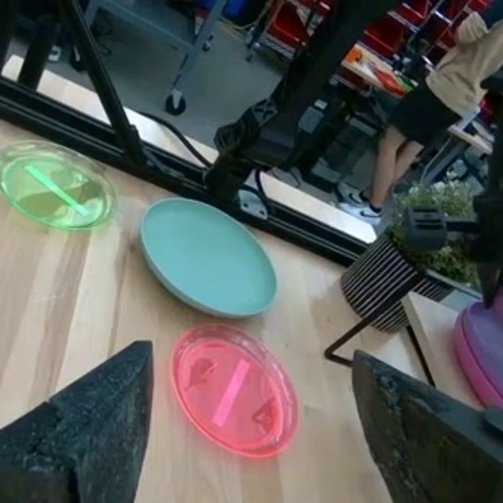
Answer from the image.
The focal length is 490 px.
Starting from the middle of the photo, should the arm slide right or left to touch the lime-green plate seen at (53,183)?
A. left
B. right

A.

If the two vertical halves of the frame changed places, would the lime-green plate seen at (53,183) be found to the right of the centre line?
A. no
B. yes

B.

